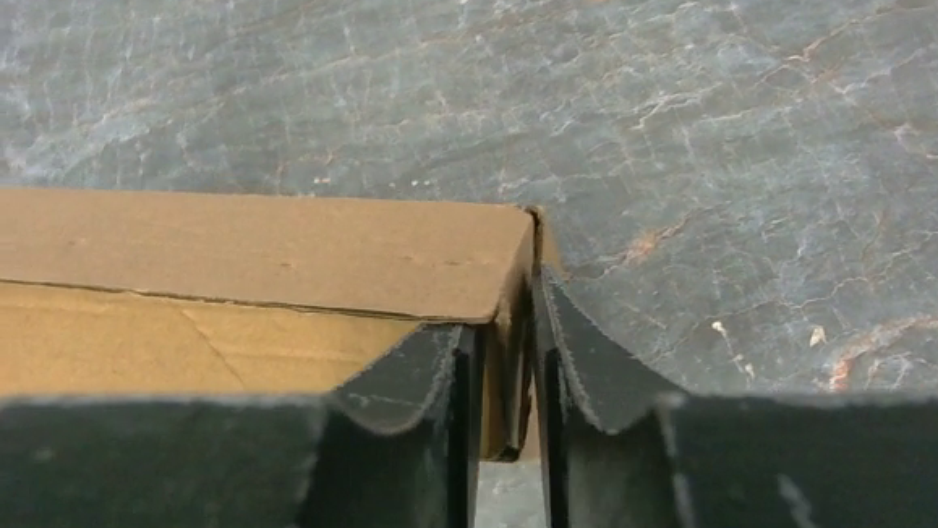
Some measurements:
**Does the box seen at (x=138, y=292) lie left or right of the jaws?
[1] left
[2] right**
1

**Checking: how far is the box from my camera right now?
[1] 151 mm
[2] 70 mm**
1

